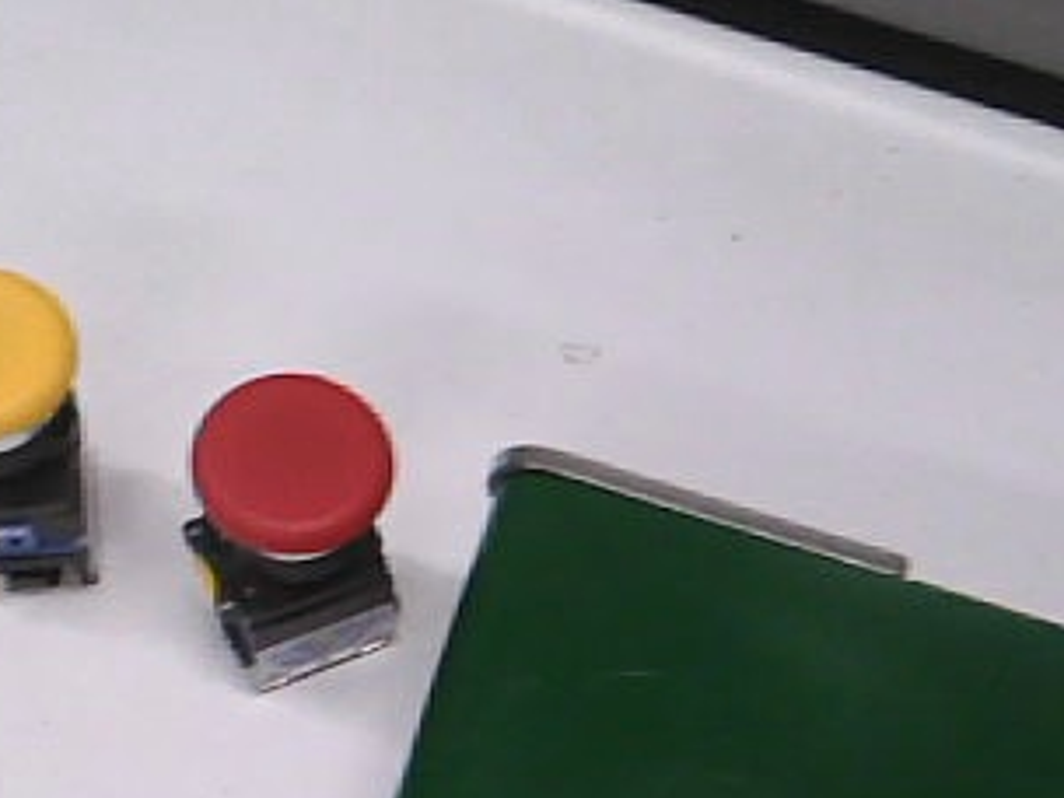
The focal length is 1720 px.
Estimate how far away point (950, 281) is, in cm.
44.4
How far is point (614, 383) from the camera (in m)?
0.422
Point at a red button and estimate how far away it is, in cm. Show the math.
Position in the image: (292, 456)
Edge pixels: (194, 465), (393, 465)
Apparent size = 393 - 194 = 199 px
Actual size: about 3.7 cm
Distance from the camera = focal length * actual size / apparent size = 1720 * 3.7 / 199 = 32.0 cm
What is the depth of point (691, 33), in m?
0.472
